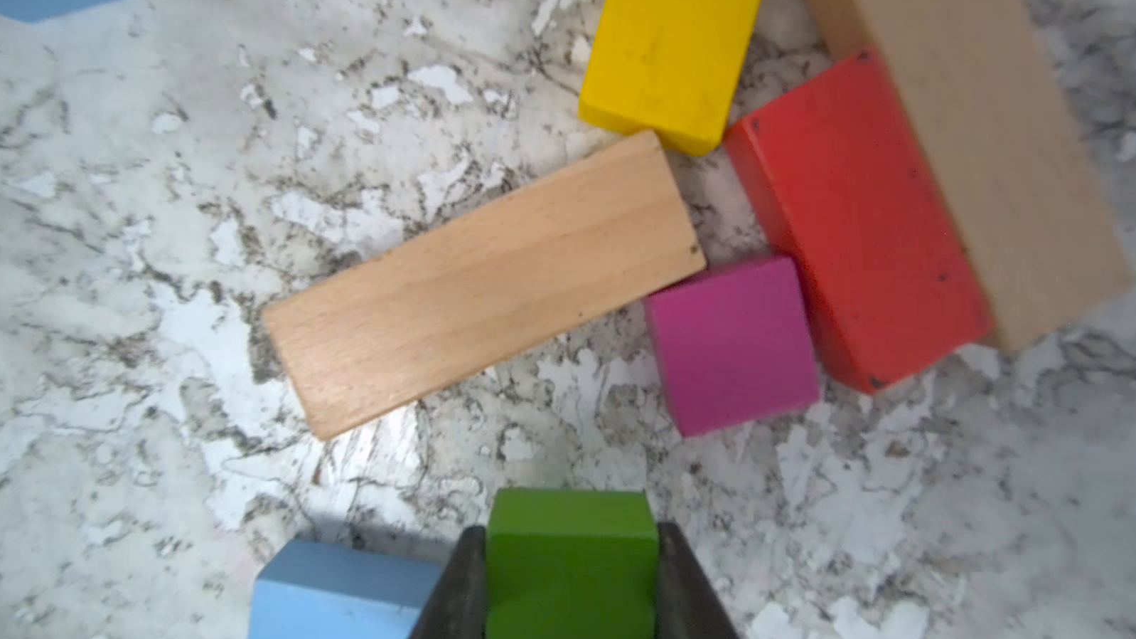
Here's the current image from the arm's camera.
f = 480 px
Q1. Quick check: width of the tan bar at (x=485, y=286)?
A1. 29 millimeters.

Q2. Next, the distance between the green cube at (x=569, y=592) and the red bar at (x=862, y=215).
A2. 88 millimeters.

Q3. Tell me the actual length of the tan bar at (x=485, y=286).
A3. 89 millimeters.

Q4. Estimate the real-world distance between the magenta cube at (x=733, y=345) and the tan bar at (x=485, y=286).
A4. 52 millimeters.

